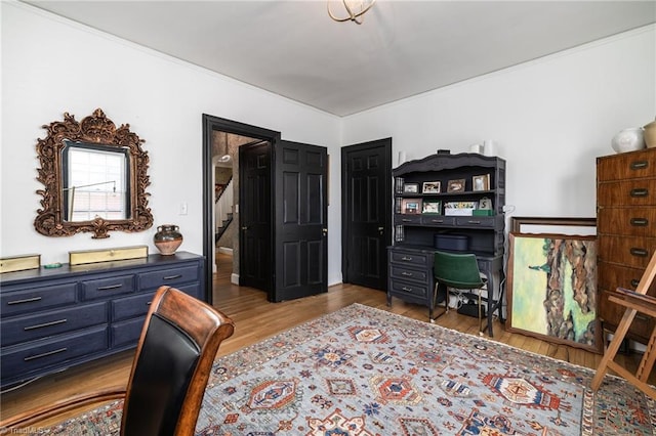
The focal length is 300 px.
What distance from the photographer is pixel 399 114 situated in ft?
14.1

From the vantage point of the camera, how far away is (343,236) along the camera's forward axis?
16.5ft

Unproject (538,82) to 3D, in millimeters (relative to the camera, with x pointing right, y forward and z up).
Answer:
(2215, 3119, 1428)

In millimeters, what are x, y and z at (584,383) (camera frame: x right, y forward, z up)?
(1825, 2107, -1176)

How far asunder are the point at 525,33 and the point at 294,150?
2.78m

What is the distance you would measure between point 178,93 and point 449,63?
2.91 meters

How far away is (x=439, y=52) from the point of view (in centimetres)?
298

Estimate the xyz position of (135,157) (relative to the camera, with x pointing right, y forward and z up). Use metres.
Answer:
(-1.82, 2.80, 0.58)

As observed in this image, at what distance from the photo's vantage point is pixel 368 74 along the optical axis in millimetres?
3461

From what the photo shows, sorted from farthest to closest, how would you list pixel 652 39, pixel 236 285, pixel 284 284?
pixel 236 285 → pixel 284 284 → pixel 652 39

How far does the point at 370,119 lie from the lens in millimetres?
4648

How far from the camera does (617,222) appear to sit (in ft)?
7.57

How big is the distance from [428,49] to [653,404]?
3.21m

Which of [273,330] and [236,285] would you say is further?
[236,285]

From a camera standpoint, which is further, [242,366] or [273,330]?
[273,330]

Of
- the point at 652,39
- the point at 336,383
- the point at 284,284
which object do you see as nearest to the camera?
the point at 336,383

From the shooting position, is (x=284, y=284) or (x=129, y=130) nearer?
(x=129, y=130)

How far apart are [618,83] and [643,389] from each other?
8.38ft

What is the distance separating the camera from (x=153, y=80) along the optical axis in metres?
2.94

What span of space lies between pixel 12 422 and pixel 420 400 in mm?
1967

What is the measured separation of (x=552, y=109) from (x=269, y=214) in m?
3.58

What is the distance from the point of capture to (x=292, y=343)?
2732 millimetres

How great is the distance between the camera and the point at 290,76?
3.52 m
